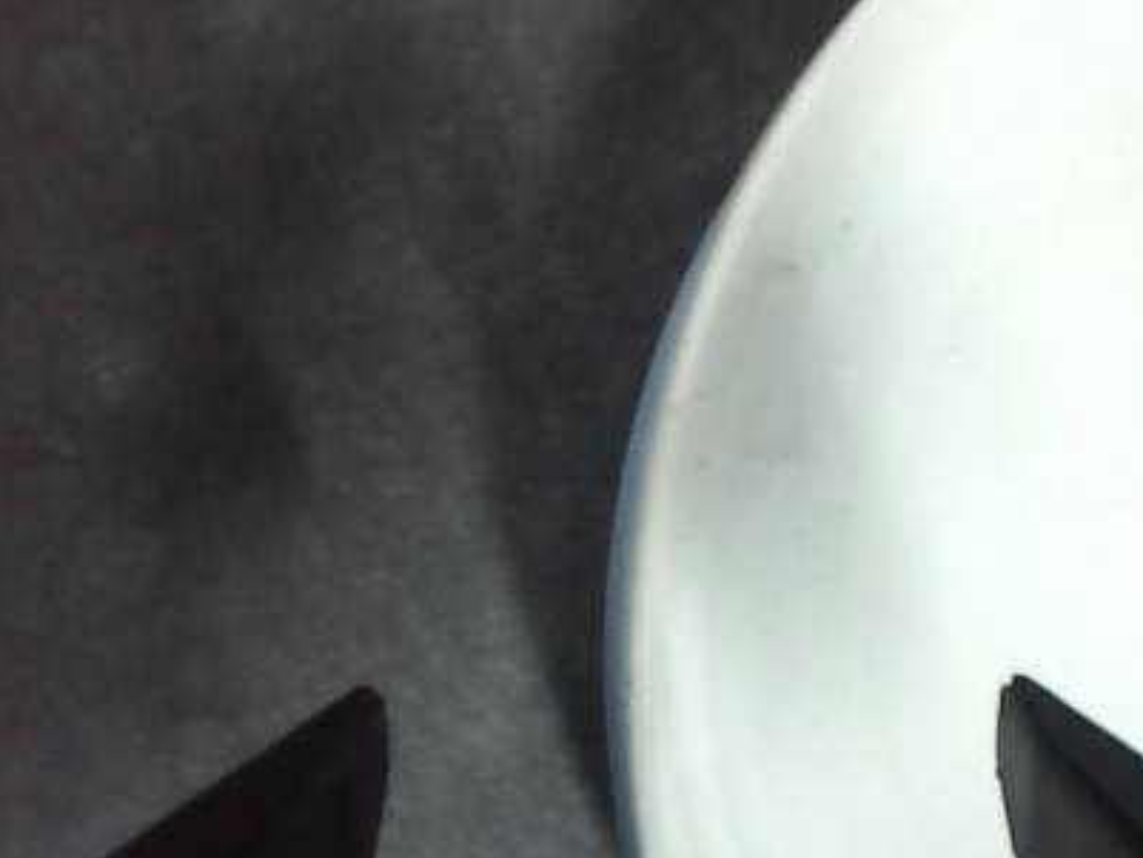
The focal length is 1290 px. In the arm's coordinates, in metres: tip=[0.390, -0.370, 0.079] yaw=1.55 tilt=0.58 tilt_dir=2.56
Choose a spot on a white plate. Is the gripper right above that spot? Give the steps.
White plate: pixel (1133, 440)
Going straight down, the gripper lands at: (621, 693)
Gap right in the picture ≈ 0.080 m
Gap up in the picture ≈ 0.033 m
Picture right, in the arm's axes = (cos(yaw), sin(yaw)) = (cos(1.55), sin(1.55)) = (0.021, 1.000)
Picture up, in the arm's axes = (-sin(yaw), cos(yaw)) = (-1.000, 0.021)
Move = gap right × picture right + gap up × picture up = 0.080 × (0.021, 1.000) + 0.033 × (-1.000, 0.021) = (-0.031, 0.081) m
Target = tip + move = (0.390, -0.370) + (-0.031, 0.081) = (0.359, -0.289) m
Distance to move = √((-0.031)² + 0.081²) = 0.087 m
Lined up (within 0.02 m)? 0.087 ≥ 0.02, so no
